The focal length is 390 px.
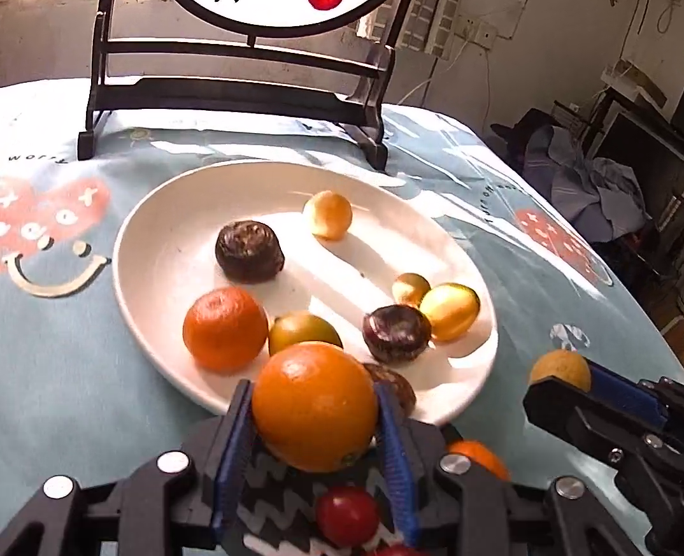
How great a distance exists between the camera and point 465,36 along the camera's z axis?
1059 millimetres

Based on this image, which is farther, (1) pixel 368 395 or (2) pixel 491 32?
(2) pixel 491 32

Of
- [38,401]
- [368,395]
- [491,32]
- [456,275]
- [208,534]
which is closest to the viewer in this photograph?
[208,534]

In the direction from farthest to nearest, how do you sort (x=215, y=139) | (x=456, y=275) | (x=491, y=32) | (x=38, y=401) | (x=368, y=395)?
(x=491, y=32)
(x=215, y=139)
(x=456, y=275)
(x=38, y=401)
(x=368, y=395)

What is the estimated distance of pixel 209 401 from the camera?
153 millimetres

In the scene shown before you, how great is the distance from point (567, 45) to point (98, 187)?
1.62m

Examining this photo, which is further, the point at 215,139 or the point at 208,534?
the point at 215,139

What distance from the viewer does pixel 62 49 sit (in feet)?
2.24

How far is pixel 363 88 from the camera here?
493 millimetres

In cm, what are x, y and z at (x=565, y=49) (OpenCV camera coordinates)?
(89.0, -89.0, 115.2)

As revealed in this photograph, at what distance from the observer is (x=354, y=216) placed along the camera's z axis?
34.6 cm

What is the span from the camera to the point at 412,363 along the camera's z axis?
242 mm

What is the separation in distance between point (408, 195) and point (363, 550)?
0.37m

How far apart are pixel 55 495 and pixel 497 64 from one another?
1499 mm

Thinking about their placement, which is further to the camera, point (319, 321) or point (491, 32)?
point (491, 32)

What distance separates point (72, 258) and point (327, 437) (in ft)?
0.74

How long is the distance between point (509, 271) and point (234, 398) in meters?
0.33

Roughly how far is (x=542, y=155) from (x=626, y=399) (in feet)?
3.86

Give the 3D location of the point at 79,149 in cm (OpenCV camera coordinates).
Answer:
(-26.3, -13.3, 31.6)

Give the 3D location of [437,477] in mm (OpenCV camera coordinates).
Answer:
(22, 44, 77)

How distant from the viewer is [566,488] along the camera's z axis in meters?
0.07

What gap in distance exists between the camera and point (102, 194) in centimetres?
27.4

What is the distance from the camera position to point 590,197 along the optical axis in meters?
0.96
